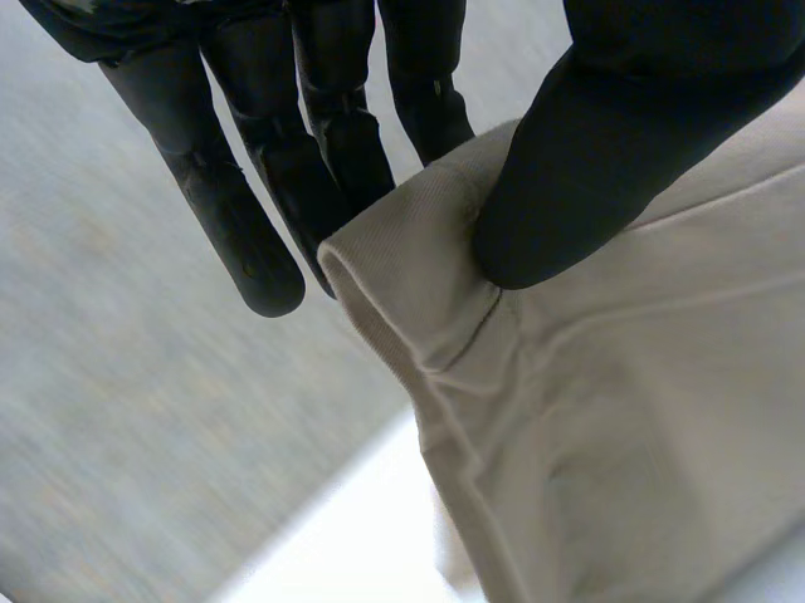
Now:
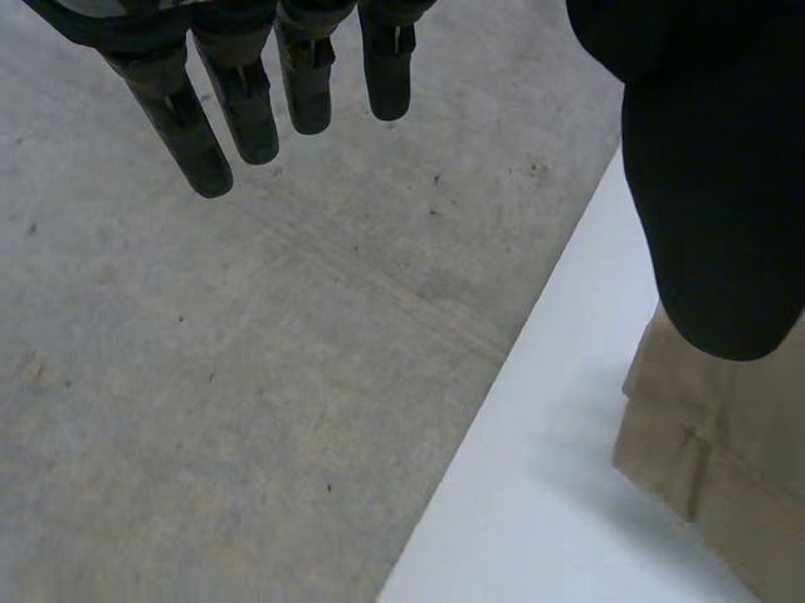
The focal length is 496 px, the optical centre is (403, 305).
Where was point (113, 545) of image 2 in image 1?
[119, 400]
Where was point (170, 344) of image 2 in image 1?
[214, 254]
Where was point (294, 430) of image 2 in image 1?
[292, 354]
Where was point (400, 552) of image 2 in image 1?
[343, 474]
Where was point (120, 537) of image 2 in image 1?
[126, 395]
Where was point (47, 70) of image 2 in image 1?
out of view
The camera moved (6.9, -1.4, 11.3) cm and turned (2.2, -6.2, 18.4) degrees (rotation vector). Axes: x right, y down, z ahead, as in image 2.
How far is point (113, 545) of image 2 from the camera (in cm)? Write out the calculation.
Same point in image 1: (119, 400)
Lens distortion: small
With the camera's turn undone = (119, 400) rotated by (-2.2, 6.2, -18.4) degrees = (228, 488)
Disparity in x = 228 - 113 = 115 px
Pixels from centre = 228 - 403 = -175 px
Depth = (focal length * move right - pixels from centre * move ahead) / disparity = (496 * 6.9 - (-175) * 11.3) / 115 = (3422.4 - (-1977.5)) / 115 = 5399.9 / 115 = 47.0 cm
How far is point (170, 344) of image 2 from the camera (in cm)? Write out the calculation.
Same point in image 1: (214, 254)
Lens distortion: small
With the camera's turn undone = (214, 254) rotated by (-2.2, 6.2, -18.4) degrees = (269, 326)
Disparity in x = 269 - 170 = 99 px
Pixels from centre = 269 - 403 = -134 px
Depth = (focal length * move right - pixels from centre * move ahead) / disparity = (496 * 6.9 - (-134) * 11.3) / 99 = (3422.4 - (-1514.2)) / 99 = 4936.6 / 99 = 49.9 cm
